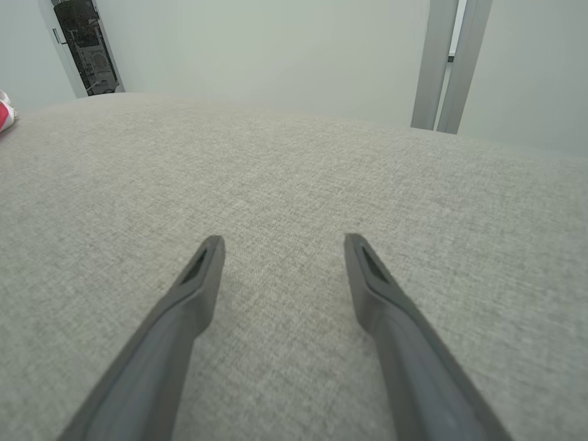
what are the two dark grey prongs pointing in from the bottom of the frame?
the gripper's fingers
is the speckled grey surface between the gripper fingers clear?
yes, nothing on it there
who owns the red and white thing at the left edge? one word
Can't tell, a photo doesn't show who owns it.
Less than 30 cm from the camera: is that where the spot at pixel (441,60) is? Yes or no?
no
